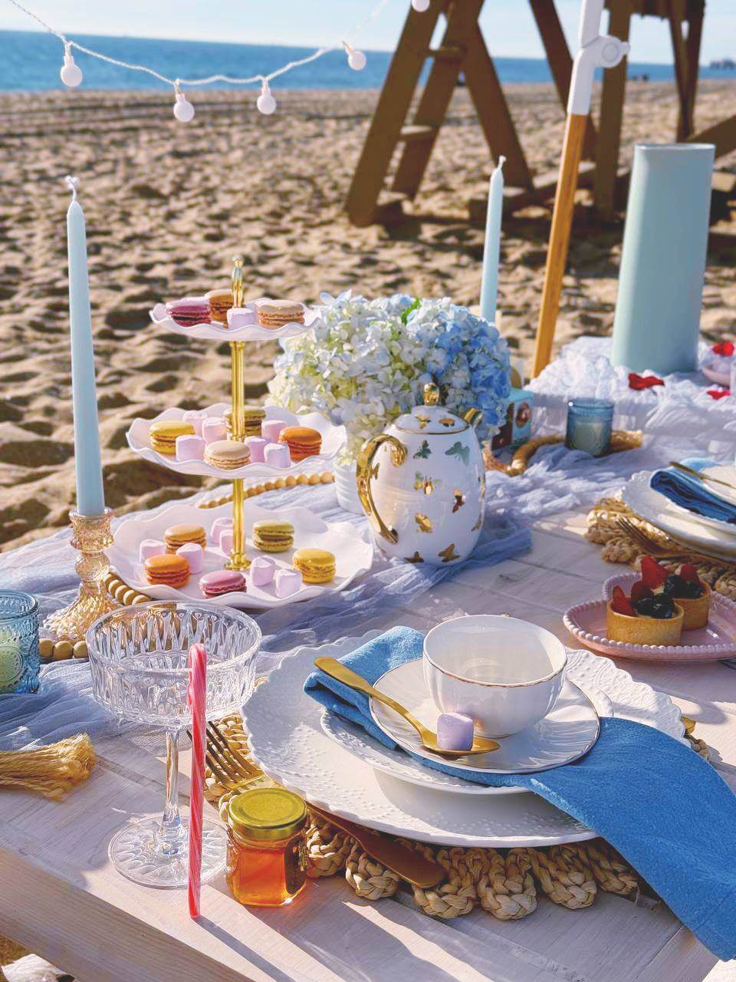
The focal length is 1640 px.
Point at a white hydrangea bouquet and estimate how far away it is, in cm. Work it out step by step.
Position in the image: (392, 364)
Edge pixels: (275, 368), (507, 360)
Apparent span = √((507 - 275)² + (368 - 360)²) = 232 px
Physical span ≈ 22.7 cm
Distance = focal length · physical span / apparent span = 1640 · 22.7 / 232 = 160.5 cm
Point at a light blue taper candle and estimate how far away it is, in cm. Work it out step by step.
Position in the image: (81, 364)
Edge pixels: (73, 178), (90, 514)
Apparent span = √((90 - 73)² + (514 - 178)²) = 336 px
Physical span ≈ 27.5 cm
Distance = focal length · physical span / apparent span = 1640 · 27.5 / 336 = 134.2 cm
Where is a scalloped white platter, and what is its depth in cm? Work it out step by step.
Position in the image: (402, 799)
Edge pixels: (248, 743), (678, 736)
Apparent span = √((678 - 248)² + (743 - 736)²) = 430 px
Physical span ≈ 29.0 cm
Distance = focal length · physical span / apparent span = 1640 · 29.0 / 430 = 110.6 cm
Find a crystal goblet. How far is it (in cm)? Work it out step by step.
Position in the image: (161, 700)
Edge pixels: (161, 884), (175, 602)
Apparent span = √((175 - 161)² + (884 - 602)²) = 282 px
Physical span ≈ 18.8 cm
Distance = focal length · physical span / apparent span = 1640 · 18.8 / 282 = 109.3 cm
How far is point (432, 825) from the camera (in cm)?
106.9
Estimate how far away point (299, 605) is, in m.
1.45
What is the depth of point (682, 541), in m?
1.51
